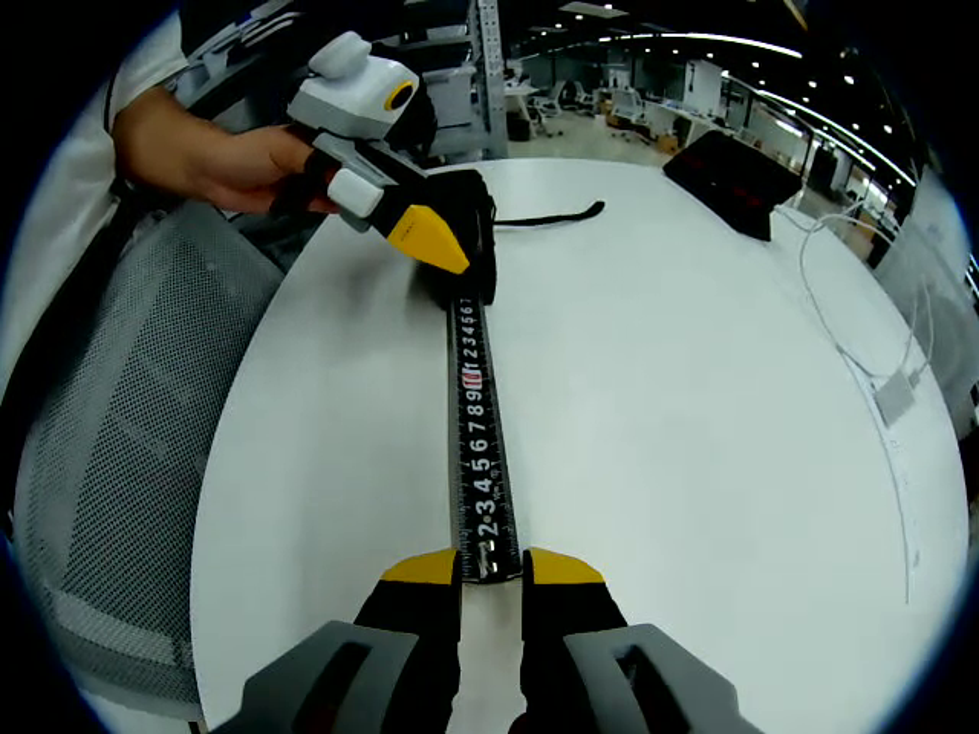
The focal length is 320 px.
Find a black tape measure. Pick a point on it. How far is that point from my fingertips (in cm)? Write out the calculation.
Where the fingertips would meet: at (502, 538), depth ≈ 12.5 cm
Black tape measure: at (484, 520), depth ≈ 11.7 cm
Forward = object depth − fingertip depth = 11.7 − 12.5 = -0.8 cm
Right of the fingertips ≈ -0.7 cm
Down from the fingertips ≈ -1.2 cm
Straight-line distance = √(forward² + right² + down²) = √((-0.8)² + (-0.7)² + (-1.2)²) = 1.6 cm
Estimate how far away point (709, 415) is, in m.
0.166
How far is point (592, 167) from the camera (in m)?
0.400
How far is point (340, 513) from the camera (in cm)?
14.7
